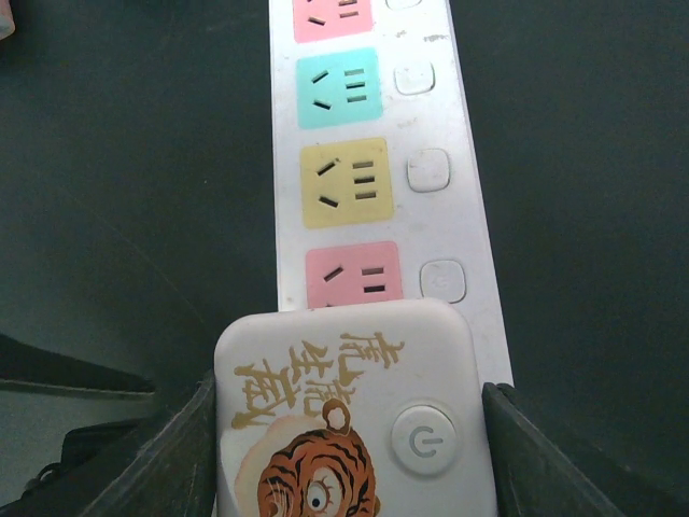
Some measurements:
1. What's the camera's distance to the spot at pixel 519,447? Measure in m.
0.076 m
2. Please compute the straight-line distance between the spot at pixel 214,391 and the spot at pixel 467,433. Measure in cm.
5.2 cm
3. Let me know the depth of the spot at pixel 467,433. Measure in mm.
82 mm
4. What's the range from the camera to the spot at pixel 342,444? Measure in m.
0.083 m
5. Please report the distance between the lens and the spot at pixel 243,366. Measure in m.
0.089 m
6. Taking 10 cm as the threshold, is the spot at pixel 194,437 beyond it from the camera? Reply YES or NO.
NO
